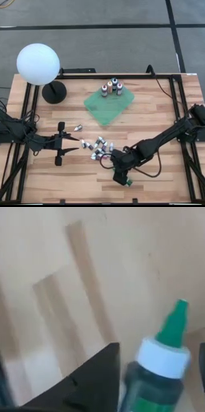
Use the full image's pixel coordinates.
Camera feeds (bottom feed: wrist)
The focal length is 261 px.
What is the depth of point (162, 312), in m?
0.16
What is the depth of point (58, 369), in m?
0.19
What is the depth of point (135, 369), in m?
0.14
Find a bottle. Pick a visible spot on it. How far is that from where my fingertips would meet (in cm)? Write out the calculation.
Where the fingertips would meet: pixel (160, 352), depth ≈ 10.9 cm
Bottle: pixel (153, 382), depth ≈ 13.3 cm
Forward = object depth - fingertip depth = 13.3 - 10.9 = 2.4 cm
Right of the fingertips ≈ -0.1 cm
Down from the fingertips ≈ 2.0 cm
Distance = sqrt(forward^2 + right^2 + down^2) = sqrt(2.4^2 + (-0.1)^2 + 2.0^2) = 3.1 cm
